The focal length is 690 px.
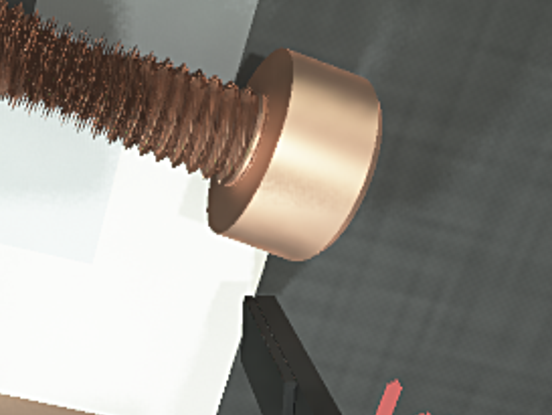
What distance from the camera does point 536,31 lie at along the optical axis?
162 mm

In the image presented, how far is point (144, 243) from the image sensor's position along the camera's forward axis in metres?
0.158

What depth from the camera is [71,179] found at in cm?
14.9

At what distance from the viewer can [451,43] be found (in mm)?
159

